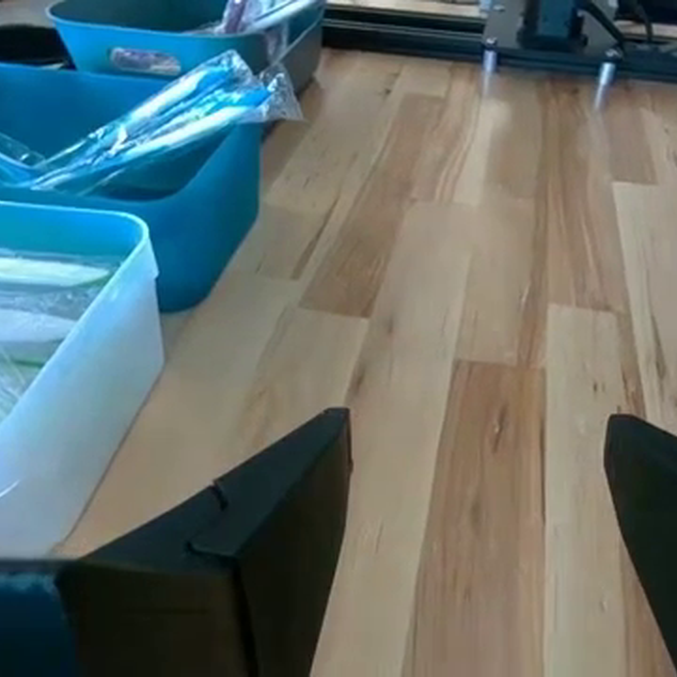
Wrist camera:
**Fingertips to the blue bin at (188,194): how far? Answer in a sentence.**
Distance from the claw tips to the blue bin at (188,194) is estimated at 209 mm.

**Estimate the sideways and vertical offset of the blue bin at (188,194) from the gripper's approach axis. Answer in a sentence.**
The sideways and vertical offset from the gripper's axis to the blue bin at (188,194) is 114 mm left and 27 mm up.

